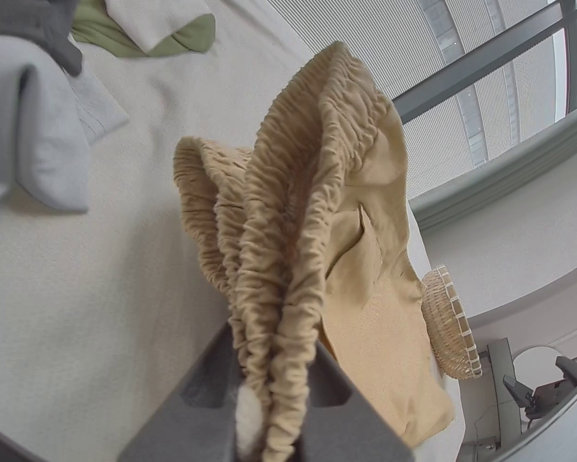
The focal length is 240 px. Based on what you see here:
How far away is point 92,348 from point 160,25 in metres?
0.20

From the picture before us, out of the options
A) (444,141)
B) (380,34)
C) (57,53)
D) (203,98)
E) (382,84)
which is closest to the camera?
(57,53)

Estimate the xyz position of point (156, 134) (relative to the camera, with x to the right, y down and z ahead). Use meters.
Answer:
(-0.075, -0.053, 0.116)

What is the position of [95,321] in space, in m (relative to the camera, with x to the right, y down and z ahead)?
(-0.069, 0.036, 0.071)

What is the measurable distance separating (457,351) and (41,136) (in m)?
0.58

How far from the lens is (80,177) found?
7.4cm

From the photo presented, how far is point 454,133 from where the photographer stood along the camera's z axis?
4.204ft

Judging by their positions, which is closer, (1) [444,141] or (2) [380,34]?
(2) [380,34]

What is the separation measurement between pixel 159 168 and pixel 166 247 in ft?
0.14

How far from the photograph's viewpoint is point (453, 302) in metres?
0.41

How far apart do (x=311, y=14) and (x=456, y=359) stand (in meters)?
1.29

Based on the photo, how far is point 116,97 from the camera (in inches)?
3.87

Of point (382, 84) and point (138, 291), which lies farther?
point (382, 84)

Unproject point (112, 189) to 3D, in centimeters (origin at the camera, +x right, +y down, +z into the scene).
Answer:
(-7.9, -1.6, 9.0)

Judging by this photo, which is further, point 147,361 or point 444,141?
point 444,141

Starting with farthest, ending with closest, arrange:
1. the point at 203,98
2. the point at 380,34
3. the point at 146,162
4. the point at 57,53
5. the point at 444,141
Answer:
1. the point at 444,141
2. the point at 380,34
3. the point at 203,98
4. the point at 146,162
5. the point at 57,53

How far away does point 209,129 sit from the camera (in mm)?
154

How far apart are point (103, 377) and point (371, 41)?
139.0 centimetres

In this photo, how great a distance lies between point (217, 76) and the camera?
185 mm

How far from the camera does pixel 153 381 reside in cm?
8.1

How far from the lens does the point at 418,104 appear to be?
1121 millimetres

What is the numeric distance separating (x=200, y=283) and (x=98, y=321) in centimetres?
5.0

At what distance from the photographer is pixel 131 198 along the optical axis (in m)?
0.10
